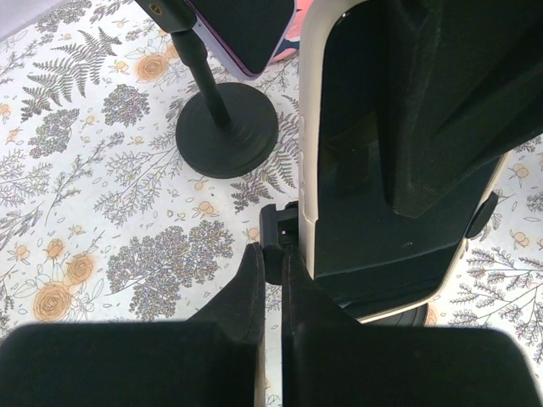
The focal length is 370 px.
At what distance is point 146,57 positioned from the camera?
1.498ft

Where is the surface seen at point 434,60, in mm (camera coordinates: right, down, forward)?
(35, -31, 78)

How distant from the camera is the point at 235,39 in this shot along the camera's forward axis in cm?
22.1

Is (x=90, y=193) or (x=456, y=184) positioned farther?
(x=90, y=193)

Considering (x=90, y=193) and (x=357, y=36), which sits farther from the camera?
(x=90, y=193)

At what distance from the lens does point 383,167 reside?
0.384ft

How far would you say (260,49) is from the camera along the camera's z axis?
0.781 ft

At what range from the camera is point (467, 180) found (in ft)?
0.42

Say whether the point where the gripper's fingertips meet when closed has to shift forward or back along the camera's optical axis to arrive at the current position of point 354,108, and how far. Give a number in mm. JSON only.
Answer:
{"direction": "back", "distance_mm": 50}

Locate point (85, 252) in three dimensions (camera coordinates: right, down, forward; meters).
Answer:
(-0.191, 0.050, 0.379)

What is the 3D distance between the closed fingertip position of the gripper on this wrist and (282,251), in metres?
0.01

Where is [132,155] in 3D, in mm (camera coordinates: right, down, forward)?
(-154, -53, 410)

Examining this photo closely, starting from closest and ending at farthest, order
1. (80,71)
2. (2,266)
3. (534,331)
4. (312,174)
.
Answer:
(312,174), (534,331), (2,266), (80,71)

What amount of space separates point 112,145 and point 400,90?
0.40m

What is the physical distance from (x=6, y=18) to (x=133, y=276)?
417 millimetres

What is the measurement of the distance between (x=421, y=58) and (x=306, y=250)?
0.276 feet

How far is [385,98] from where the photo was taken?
0.10 m

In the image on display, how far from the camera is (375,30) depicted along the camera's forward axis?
0.276ft

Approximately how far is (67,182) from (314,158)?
386mm

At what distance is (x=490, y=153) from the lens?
0.11m

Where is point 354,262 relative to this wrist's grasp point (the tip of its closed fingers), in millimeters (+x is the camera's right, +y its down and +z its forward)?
(33, 5, 5)

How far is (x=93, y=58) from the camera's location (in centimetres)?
46.8

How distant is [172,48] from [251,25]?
26.3 centimetres

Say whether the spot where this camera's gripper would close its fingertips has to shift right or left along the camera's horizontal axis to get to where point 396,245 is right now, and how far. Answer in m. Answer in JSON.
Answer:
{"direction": "right", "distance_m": 0.050}

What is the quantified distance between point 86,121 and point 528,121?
45.0 centimetres

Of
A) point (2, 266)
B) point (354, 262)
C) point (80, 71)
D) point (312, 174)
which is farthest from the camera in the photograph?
point (80, 71)

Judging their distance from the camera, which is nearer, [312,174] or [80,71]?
[312,174]
